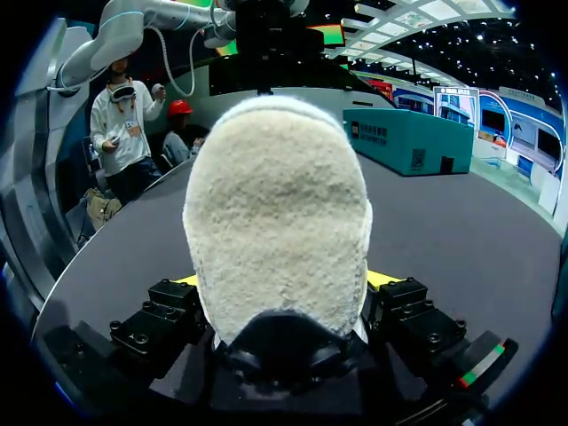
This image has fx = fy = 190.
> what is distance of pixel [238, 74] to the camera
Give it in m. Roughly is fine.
About 2.02 metres from the camera.
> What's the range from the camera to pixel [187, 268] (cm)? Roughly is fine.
I'd estimate 16 centimetres.
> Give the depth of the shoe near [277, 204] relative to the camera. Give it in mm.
57 millimetres.
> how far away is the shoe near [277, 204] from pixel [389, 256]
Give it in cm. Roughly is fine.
That's roughly 14 centimetres.
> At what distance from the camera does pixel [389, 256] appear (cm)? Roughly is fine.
15 centimetres from the camera.
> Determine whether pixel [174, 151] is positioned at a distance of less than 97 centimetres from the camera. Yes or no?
no
